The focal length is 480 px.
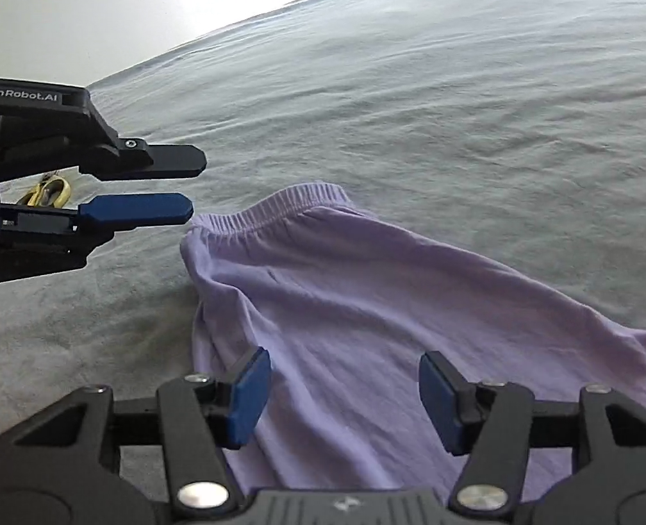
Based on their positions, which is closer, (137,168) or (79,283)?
(137,168)

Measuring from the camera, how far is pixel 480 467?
2.45 inches

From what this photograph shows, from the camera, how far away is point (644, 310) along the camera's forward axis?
0.202m

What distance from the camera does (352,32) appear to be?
2.451 ft

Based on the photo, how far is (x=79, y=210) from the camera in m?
0.200

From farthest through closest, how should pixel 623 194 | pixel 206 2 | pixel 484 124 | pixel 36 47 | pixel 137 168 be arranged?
pixel 206 2 → pixel 36 47 → pixel 484 124 → pixel 623 194 → pixel 137 168

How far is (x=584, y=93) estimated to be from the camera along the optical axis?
1.328 ft

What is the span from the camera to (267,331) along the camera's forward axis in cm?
24.9

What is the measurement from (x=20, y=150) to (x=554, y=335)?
9.56 inches

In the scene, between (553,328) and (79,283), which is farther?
(79,283)

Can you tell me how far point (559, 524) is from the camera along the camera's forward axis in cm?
4.8

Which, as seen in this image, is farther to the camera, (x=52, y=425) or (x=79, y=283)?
(x=79, y=283)

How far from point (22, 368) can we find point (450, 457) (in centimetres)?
26.6

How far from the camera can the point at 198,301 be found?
0.931 feet

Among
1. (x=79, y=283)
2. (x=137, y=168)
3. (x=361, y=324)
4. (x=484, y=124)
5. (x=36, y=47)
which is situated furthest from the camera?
(x=36, y=47)

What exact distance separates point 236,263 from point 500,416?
0.733ft

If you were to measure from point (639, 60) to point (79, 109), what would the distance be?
1.970 ft

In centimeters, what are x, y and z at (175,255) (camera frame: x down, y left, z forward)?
(-0.4, 10.3, 32.4)

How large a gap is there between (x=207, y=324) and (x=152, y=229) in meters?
0.136

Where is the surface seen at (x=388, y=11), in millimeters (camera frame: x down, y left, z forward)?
(-506, -128, 864)

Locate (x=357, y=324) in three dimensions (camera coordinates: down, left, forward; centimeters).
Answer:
(3.1, -1.7, 24.1)

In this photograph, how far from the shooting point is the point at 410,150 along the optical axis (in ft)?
1.239
